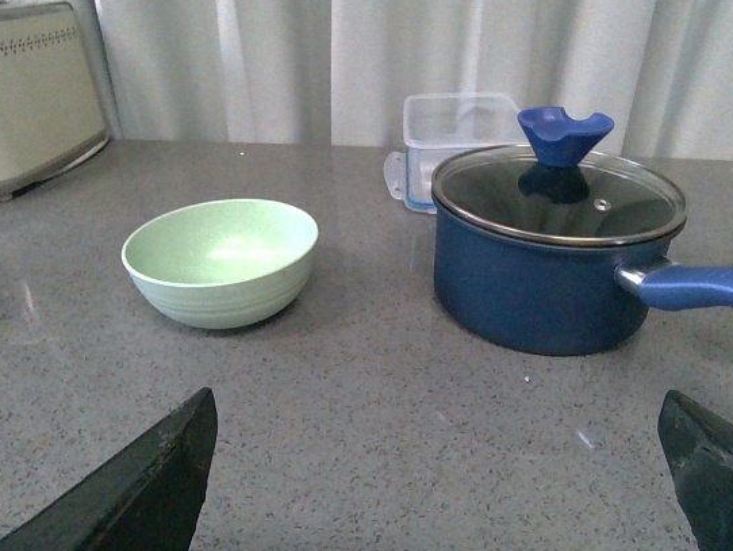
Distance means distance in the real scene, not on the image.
how far is it pixel (371, 423) to pixel (118, 479)
Roughly is fine.
=> Best guess: 24 cm.
How far is pixel (442, 345) from pixel (203, 60)? Roughly is fine.
=> Best guess: 56 cm.
Can you tell how far pixel (203, 60) is from the camera? Roughly is fine.
=> Pixel (203, 60) sits about 73 cm away.
Which sits further from the lens, pixel (371, 423) or pixel (633, 77)?
=> Pixel (633, 77) is the more distant one.
Which is closer to where the photo was taken from, pixel (275, 432) or pixel (442, 345)?
=> Pixel (275, 432) is closer.
Which is at less depth: pixel (118, 479) or pixel (442, 233)?
=> It's pixel (118, 479).
How far apart are pixel (275, 432) and pixel (633, 77) in real space, point to point? Roughly is fine.
=> The distance is about 63 cm.
